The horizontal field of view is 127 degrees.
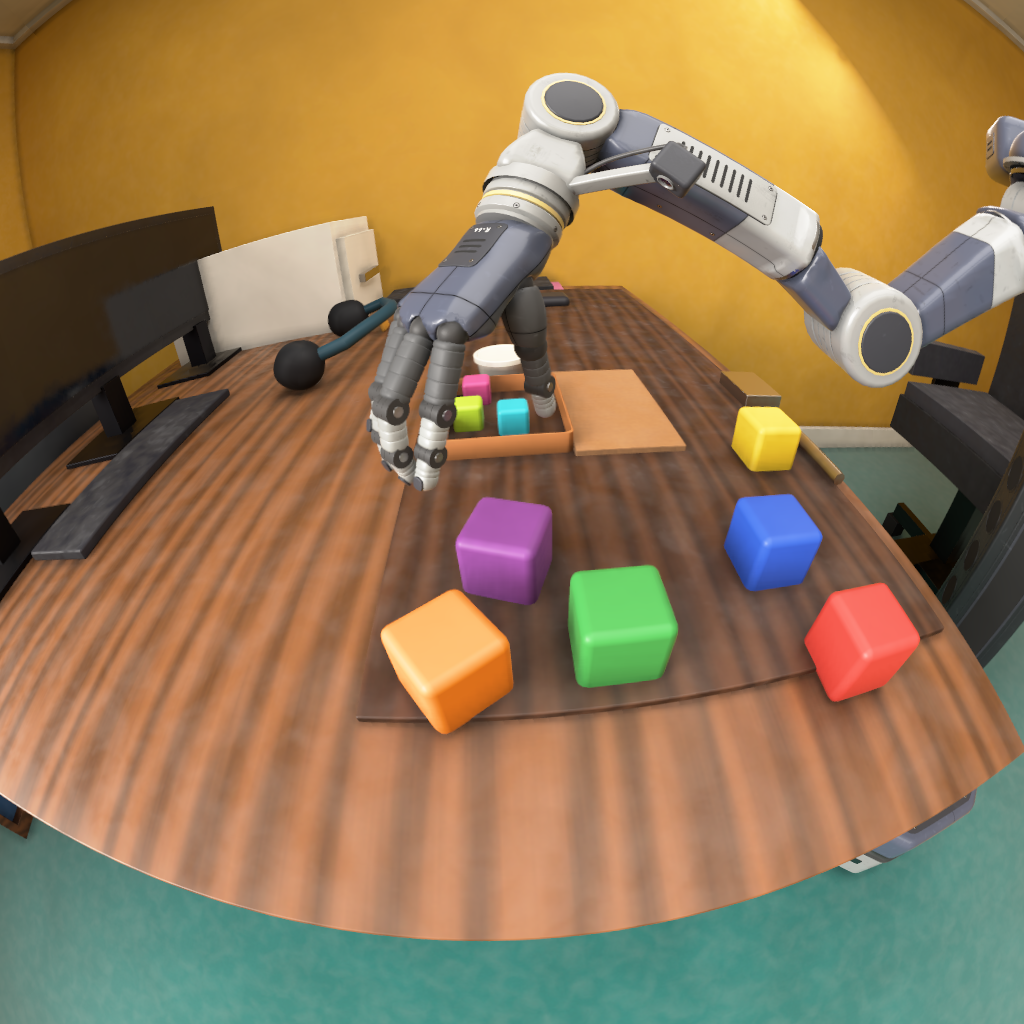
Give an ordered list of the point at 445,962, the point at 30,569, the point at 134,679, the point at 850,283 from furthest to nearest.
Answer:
the point at 445,962 > the point at 30,569 > the point at 134,679 > the point at 850,283

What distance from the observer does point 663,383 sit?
711 mm

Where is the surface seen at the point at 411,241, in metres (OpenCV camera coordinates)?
(-0.350, -0.941, 1.399)

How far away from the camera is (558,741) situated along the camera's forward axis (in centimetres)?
28.2

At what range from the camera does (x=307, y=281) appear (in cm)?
106.5

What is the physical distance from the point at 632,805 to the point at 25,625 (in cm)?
71.4

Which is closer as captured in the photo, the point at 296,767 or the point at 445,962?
the point at 296,767

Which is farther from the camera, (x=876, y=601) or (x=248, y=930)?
(x=248, y=930)

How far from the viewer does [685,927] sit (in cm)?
60.6

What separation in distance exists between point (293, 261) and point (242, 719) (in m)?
1.17

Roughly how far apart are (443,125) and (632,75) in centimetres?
67.0

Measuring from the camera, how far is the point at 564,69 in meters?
1.02

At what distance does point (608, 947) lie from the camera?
597mm

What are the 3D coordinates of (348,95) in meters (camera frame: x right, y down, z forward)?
(-0.547, -1.392, 1.036)

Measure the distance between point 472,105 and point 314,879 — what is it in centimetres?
180.0

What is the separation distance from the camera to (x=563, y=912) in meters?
0.19

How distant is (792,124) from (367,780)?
2152mm

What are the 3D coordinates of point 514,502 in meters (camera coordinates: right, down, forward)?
(0.002, -0.008, 0.384)

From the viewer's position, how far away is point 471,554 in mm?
351

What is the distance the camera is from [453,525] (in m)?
0.45

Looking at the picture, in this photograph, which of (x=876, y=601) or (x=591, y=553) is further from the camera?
(x=591, y=553)

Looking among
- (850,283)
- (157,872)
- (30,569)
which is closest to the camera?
(157,872)

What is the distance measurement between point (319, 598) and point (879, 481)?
2.33 m
